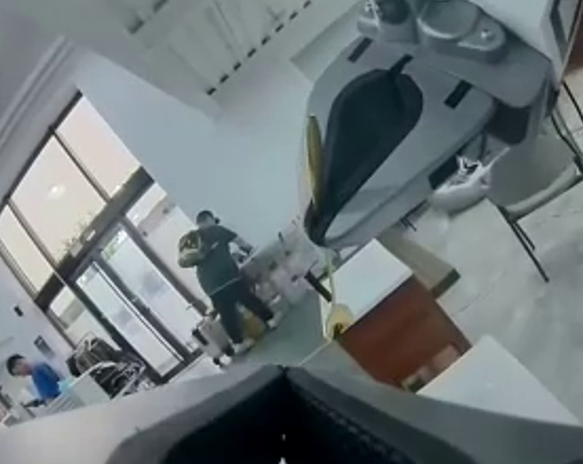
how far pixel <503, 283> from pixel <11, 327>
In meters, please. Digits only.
7.35
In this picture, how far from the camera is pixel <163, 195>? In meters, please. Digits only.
4.53
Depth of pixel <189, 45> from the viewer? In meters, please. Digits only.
2.65
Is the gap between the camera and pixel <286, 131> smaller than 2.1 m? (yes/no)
No
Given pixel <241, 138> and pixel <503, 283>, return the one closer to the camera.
pixel <503, 283>
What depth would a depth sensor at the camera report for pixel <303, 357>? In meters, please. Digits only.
2.51
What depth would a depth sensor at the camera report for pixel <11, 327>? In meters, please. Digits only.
4.71
